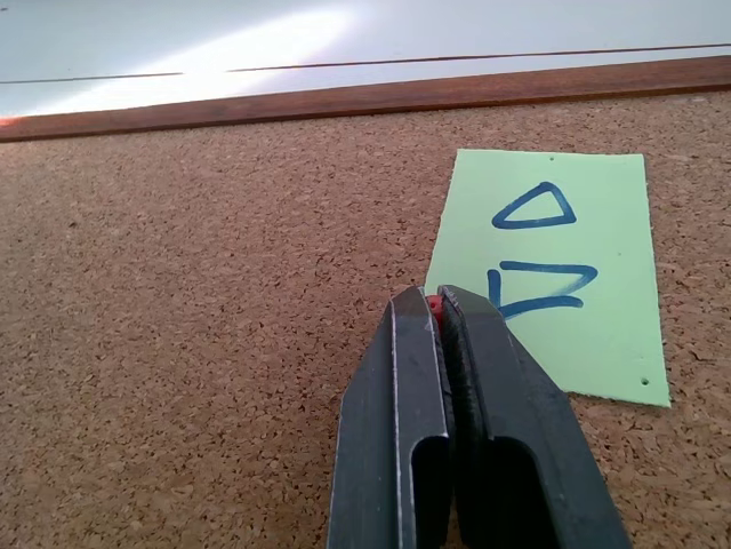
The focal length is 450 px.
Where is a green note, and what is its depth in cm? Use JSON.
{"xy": [544, 231], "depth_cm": 11.9}
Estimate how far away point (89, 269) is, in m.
0.142
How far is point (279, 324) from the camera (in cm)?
11.6
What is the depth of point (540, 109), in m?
0.154
